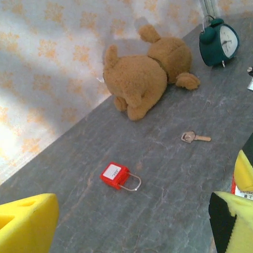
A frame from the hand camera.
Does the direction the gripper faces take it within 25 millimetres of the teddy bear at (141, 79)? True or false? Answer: False
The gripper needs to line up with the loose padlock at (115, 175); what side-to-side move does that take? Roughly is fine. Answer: 28 millimetres left, approximately.
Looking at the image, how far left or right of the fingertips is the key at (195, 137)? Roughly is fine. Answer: I'd say 114 millimetres right.
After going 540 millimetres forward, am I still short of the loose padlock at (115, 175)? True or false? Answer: False
